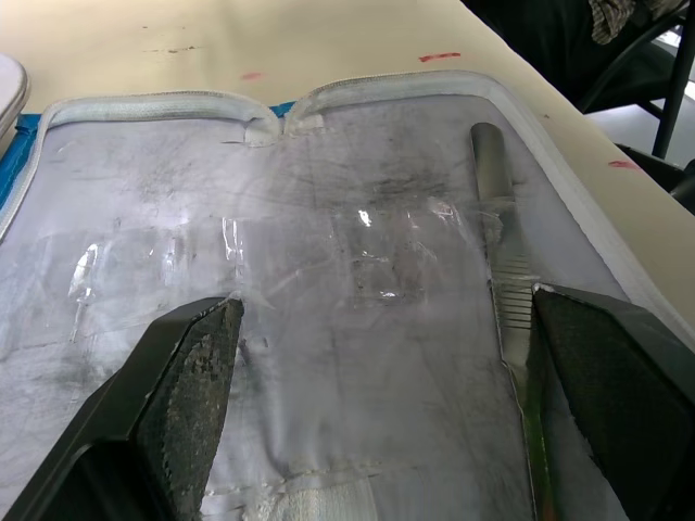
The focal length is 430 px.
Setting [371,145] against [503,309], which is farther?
[371,145]

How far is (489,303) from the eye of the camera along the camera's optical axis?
10.4 centimetres

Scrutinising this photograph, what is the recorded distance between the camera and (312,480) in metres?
0.09

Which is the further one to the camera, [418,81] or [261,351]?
[418,81]

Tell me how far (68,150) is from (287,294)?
3.87 inches

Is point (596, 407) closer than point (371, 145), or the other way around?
point (596, 407)

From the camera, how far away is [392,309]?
0.348 feet

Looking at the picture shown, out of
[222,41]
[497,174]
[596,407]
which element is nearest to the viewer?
[596,407]

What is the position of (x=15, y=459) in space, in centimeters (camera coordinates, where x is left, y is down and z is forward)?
(7.0, 4.3, 8.8)

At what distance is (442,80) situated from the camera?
147 millimetres

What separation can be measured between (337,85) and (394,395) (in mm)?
110

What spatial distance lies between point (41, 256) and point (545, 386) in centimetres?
13.4

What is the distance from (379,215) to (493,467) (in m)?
0.07

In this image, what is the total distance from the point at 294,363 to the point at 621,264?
8.5 centimetres

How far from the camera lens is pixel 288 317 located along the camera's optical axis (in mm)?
107

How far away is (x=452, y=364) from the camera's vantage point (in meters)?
0.10

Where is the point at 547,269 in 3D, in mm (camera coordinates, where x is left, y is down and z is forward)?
(-51, 3, 108)

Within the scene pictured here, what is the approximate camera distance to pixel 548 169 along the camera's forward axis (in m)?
0.12

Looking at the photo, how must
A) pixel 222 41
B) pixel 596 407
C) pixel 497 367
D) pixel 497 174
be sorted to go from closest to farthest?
pixel 596 407 → pixel 497 367 → pixel 497 174 → pixel 222 41

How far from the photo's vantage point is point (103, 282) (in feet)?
0.36

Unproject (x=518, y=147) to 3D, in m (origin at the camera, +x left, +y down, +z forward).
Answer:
(-0.052, -0.034, 0.129)

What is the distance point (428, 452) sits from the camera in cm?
8.6

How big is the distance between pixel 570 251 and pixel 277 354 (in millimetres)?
80
